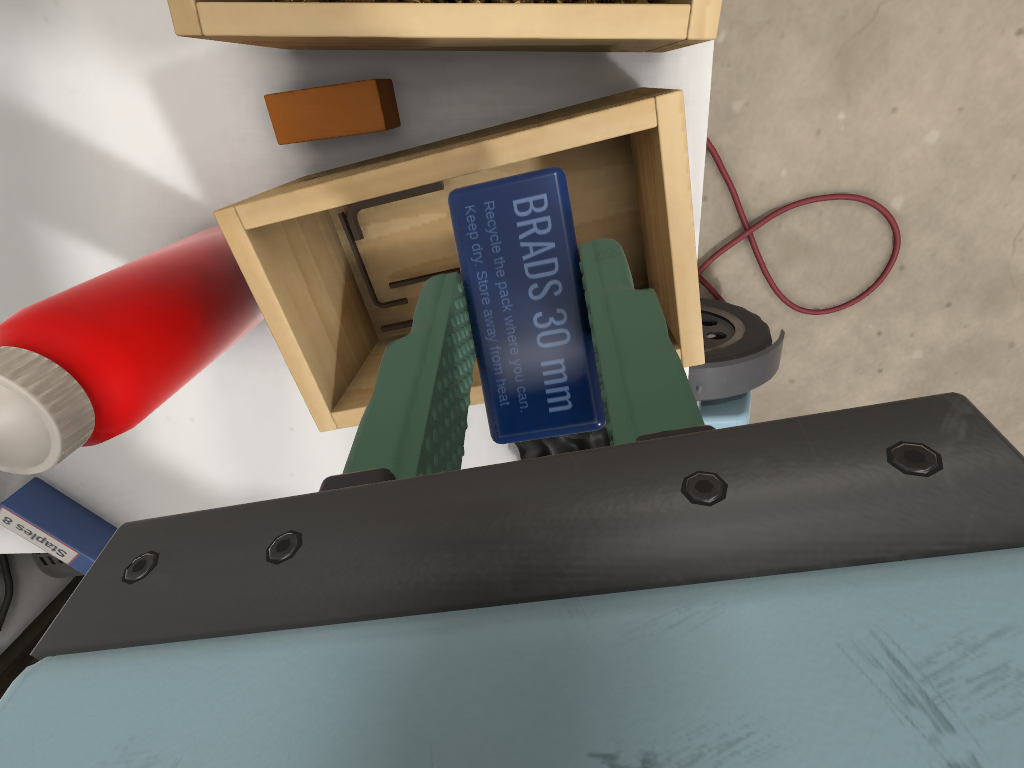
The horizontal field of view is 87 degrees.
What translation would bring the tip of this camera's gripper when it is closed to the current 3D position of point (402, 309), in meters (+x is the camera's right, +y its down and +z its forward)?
(-0.064, -0.015, 0.149)

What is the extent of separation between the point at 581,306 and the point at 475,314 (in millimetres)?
28

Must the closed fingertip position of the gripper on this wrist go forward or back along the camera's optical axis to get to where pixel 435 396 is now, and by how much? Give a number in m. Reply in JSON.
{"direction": "back", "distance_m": 0.042}

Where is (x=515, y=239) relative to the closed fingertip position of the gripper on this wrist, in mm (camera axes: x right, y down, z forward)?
(-3, -11, -9)

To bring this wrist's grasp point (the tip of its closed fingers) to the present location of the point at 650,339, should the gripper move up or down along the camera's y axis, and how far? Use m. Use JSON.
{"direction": "down", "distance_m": 0.018}

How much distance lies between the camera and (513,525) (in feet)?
0.201

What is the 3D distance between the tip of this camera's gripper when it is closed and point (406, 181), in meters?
0.073

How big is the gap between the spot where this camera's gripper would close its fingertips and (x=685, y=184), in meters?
0.078

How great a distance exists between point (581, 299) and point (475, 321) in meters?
0.029

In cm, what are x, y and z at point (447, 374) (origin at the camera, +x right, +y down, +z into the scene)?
(-1.4, -0.2, 11.9)

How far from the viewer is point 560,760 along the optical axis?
42 millimetres

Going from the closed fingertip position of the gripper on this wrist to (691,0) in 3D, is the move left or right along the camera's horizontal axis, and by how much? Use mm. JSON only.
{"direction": "right", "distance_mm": 50}

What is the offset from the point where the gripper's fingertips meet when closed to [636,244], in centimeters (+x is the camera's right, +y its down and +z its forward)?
(5.9, -4.4, 12.4)

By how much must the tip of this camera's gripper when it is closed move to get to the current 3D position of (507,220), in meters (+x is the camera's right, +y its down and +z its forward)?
(-0.005, -0.016, -0.010)

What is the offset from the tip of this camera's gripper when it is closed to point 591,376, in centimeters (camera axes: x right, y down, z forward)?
(1.7, 2.4, -0.9)

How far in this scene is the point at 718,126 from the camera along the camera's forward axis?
1.034 m

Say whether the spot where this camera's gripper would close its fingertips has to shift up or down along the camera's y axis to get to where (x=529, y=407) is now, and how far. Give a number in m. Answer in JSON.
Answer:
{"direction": "down", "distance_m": 0.033}

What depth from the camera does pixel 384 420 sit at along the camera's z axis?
102 millimetres

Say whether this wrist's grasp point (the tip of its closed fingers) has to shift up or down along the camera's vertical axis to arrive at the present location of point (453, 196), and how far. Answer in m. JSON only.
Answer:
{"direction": "up", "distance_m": 0.023}

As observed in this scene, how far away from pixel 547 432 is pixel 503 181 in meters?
0.066
